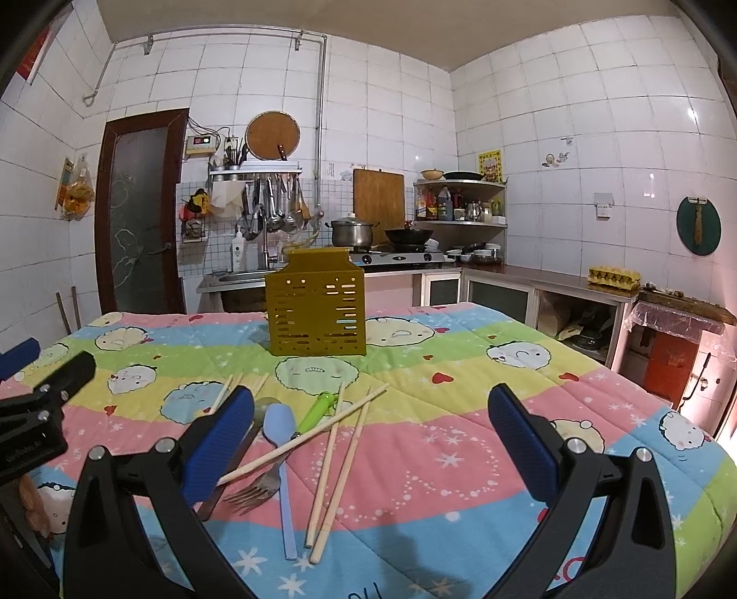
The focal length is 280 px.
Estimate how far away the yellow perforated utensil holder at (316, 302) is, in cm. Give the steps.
True span: about 15.0 cm
Edge pixels: (266, 303), (364, 300)
Span in pixels = sqrt((364 - 266)^2 + (303 - 300)^2) = 98 px
Depth = focal length * true span / span in pixels = 280 * 15.0 / 98 = 42.9 cm
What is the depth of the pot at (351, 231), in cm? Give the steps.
True span: about 23.3 cm
Edge pixels: (332, 228), (372, 231)
Span in pixels = sqrt((372 - 332)^2 + (231 - 228)^2) = 40 px
Depth = focal length * true span / span in pixels = 280 * 23.3 / 40 = 163.1 cm
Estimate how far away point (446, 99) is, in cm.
214.2
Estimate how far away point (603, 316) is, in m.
1.21
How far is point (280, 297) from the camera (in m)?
0.41
